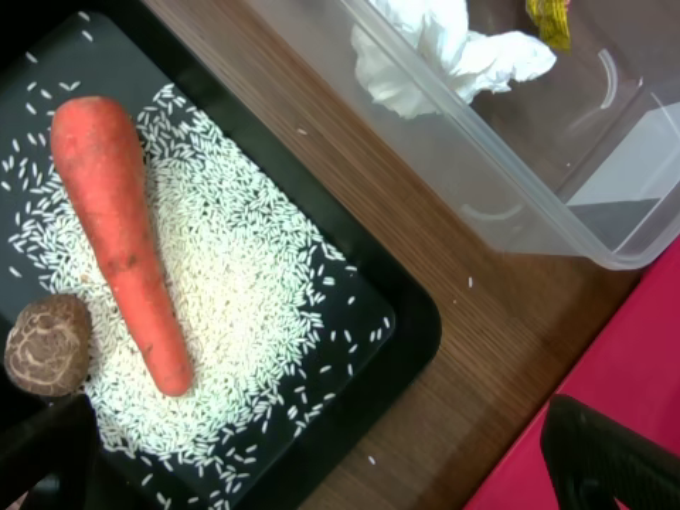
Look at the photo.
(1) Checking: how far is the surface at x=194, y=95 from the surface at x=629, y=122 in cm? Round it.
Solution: 26
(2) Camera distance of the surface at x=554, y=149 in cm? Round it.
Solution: 29
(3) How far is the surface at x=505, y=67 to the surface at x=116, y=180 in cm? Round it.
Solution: 20
